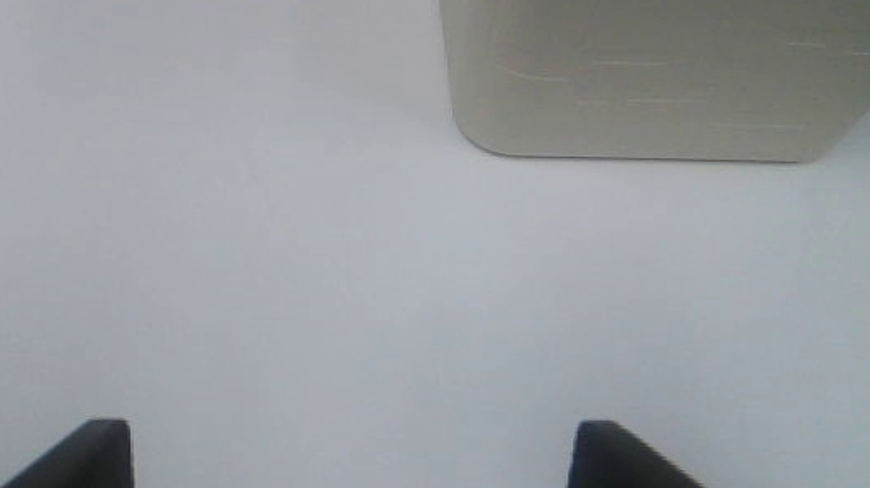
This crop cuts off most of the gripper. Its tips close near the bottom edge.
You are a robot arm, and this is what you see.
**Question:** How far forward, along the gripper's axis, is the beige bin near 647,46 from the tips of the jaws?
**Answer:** Roughly 11 inches ahead of the tips.

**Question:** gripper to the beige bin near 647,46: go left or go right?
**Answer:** The beige bin near 647,46? right.

